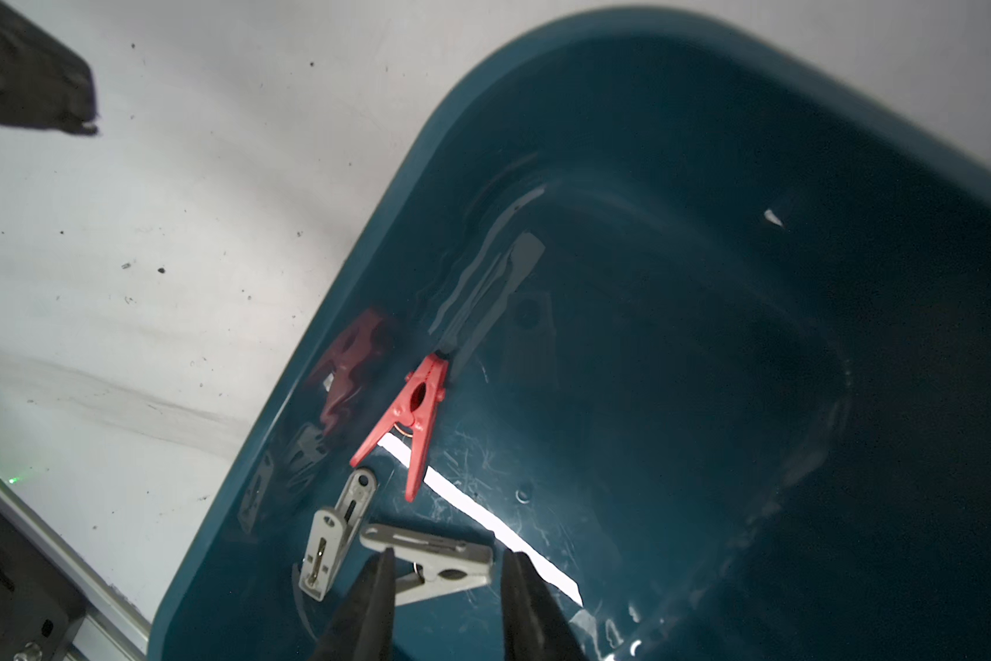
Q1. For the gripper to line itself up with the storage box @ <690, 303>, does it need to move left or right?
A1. right

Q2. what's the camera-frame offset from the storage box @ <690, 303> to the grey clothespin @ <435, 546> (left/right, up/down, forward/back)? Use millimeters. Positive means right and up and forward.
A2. [-91, -90, 23]

